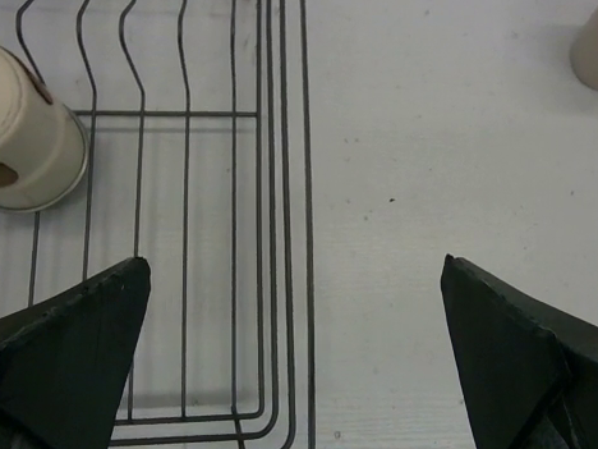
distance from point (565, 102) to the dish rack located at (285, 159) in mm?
Roughly 225 mm.

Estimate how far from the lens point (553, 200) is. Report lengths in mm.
Roughly 361 mm.

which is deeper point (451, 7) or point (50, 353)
Point (451, 7).

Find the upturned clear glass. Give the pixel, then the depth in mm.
I don't see any upturned clear glass in this image.

